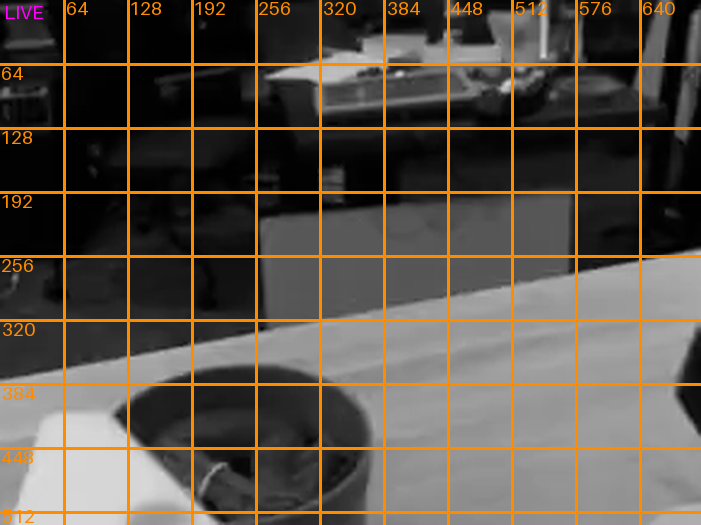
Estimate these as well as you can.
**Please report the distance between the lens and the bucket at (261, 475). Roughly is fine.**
Along the camera's viewing axis, the bucket at (261, 475) is 0.4 meters out.

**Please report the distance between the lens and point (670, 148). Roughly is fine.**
The depth of point (670, 148) is 2.9 meters.

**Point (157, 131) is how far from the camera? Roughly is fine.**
The z-distance from the camera to point (157, 131) is 2.9 meters.

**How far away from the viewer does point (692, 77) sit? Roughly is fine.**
The depth at point (692, 77) is 2.8 meters.

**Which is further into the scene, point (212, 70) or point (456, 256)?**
Given point (212, 70) and point (456, 256), the farther one from the lens is point (212, 70).

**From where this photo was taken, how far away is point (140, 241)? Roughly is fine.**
From where the picture was taken, point (140, 241) is about 3.2 meters away.

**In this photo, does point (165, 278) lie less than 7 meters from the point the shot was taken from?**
Yes.

